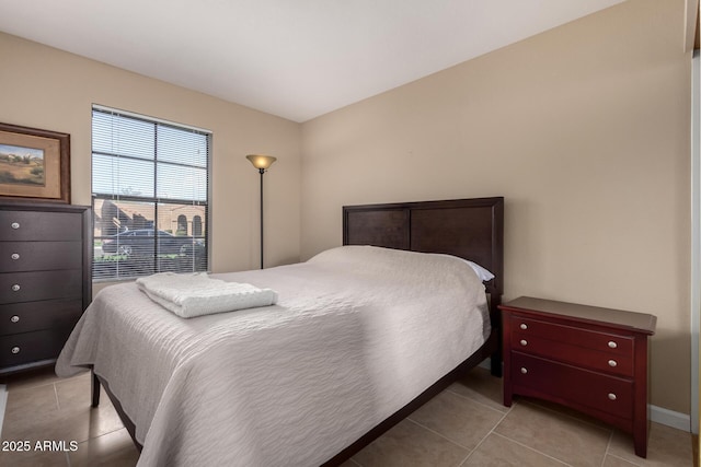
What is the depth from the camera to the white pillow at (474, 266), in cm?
231.8
